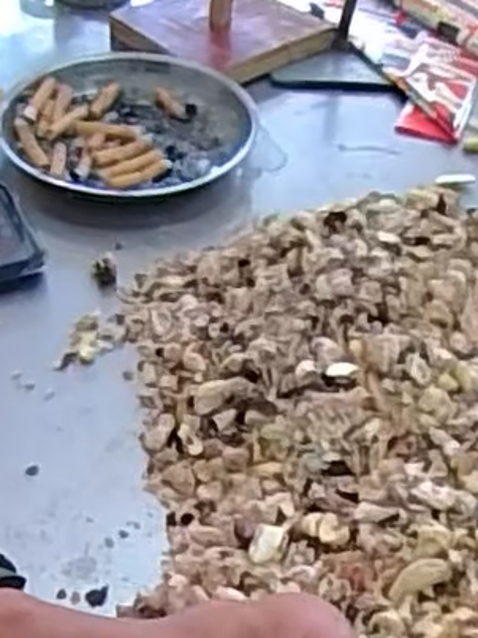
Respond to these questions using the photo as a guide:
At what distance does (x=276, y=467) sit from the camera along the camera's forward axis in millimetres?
397

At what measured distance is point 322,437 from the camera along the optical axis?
402mm

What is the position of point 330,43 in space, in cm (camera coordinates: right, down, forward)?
(5.7, -17.7, 66.8)

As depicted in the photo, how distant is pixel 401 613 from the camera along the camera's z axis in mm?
330

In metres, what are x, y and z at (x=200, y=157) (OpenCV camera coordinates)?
(-0.023, -0.090, 0.568)

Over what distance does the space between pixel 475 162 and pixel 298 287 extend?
19.6 centimetres

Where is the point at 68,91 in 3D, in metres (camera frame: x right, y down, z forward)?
(-0.101, -0.134, 0.594)

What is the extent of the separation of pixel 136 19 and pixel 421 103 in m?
0.201

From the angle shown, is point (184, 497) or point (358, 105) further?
point (358, 105)

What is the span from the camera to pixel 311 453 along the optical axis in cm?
39.9

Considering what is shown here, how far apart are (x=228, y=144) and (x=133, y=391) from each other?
20.3 centimetres

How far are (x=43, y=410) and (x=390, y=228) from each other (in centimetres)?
18.9

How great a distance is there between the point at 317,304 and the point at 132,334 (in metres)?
0.086

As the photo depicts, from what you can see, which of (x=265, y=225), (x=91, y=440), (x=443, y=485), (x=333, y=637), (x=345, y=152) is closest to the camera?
(x=333, y=637)

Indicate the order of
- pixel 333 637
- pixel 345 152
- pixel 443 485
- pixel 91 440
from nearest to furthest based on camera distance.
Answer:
pixel 333 637 → pixel 443 485 → pixel 91 440 → pixel 345 152

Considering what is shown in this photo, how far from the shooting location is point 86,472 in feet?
1.321

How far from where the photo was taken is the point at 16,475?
399 mm

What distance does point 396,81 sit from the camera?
650 mm

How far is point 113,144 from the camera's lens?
55.7cm

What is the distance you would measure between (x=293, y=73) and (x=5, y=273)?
0.251 metres

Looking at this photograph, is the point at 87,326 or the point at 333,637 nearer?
the point at 333,637

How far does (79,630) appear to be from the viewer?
248mm

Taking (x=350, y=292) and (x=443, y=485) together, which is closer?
(x=443, y=485)
